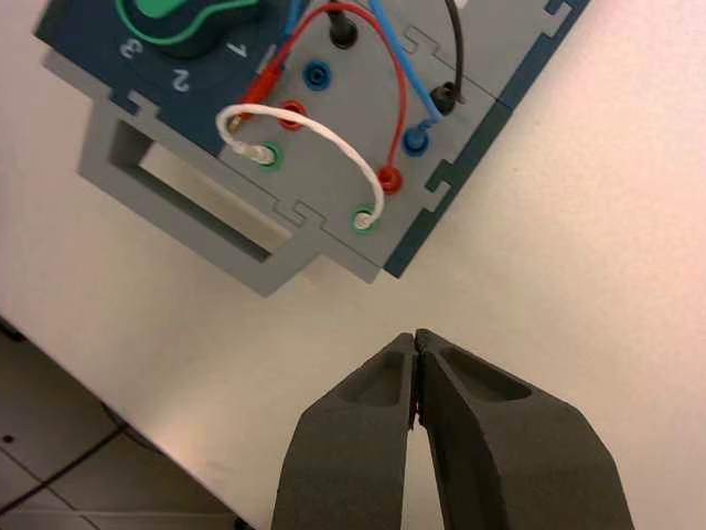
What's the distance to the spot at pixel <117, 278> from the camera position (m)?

0.349m, roughly.

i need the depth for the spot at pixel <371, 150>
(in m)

0.226m, roughly.

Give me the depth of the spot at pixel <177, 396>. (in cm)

It's 35.5cm away.

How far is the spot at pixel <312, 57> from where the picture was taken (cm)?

22.4cm or so.

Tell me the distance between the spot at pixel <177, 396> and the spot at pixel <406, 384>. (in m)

Around 0.303m.

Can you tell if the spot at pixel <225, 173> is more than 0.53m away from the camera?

no

